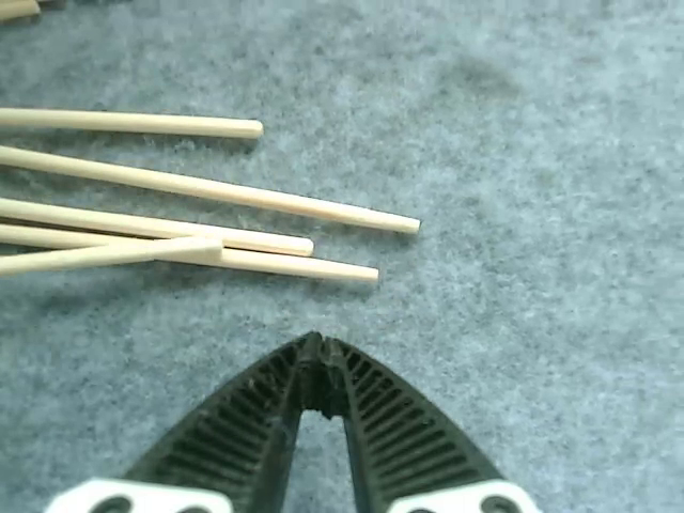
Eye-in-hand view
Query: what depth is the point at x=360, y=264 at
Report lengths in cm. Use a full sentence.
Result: Along the camera's viewing axis, the point at x=360, y=264 is 15.1 cm out.
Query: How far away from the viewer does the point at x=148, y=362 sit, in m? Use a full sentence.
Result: The camera is separated from the point at x=148, y=362 by 0.144 m.
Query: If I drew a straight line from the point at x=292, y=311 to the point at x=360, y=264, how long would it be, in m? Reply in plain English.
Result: Straight-line distance, the point at x=292, y=311 to the point at x=360, y=264: 0.026 m.
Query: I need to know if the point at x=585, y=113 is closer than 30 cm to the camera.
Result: Yes
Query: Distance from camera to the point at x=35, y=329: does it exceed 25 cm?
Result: No
